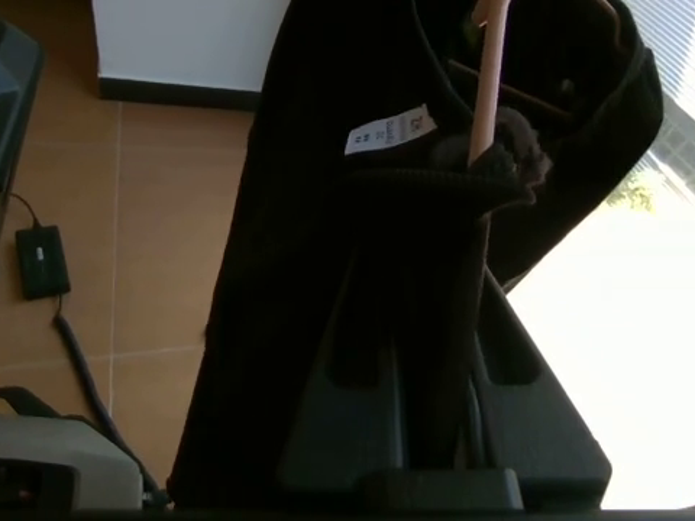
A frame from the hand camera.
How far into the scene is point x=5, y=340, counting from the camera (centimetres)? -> 113.4 cm
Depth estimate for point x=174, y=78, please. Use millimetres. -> 1795 mm
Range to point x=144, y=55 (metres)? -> 1.711 m
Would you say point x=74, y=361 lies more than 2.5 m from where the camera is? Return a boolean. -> false
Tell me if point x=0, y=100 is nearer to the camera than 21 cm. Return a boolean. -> false
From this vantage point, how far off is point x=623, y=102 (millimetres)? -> 453 mm
